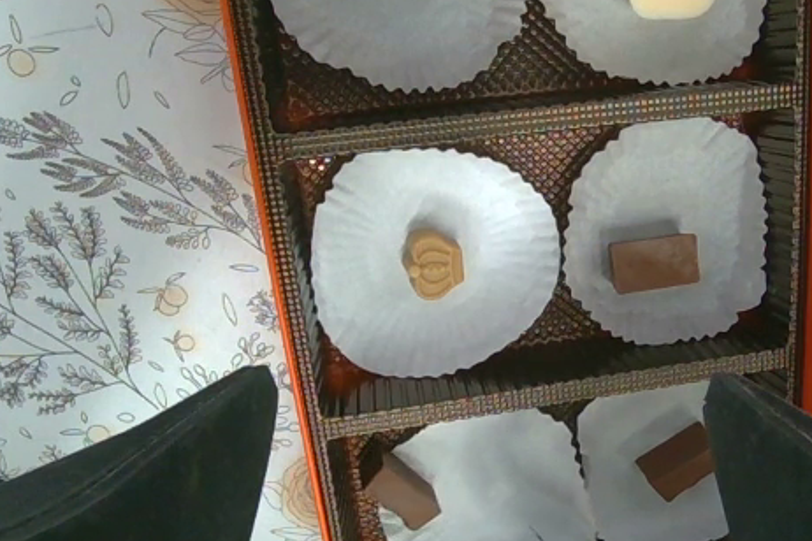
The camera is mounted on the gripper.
Would swinging the camera right bring the dark brown insert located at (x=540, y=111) closer to the middle of the image?
(1) no (2) yes
(2)
Moving the dark brown insert which way, left or right, would make it more off-centre in the picture?
(1) right (2) left
(1)
